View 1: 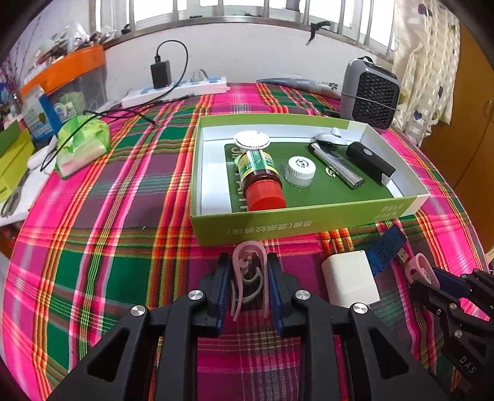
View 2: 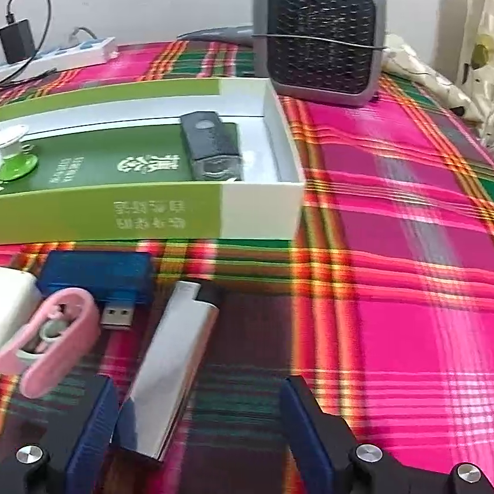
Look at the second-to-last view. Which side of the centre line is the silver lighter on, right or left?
Right

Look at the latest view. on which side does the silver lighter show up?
Left

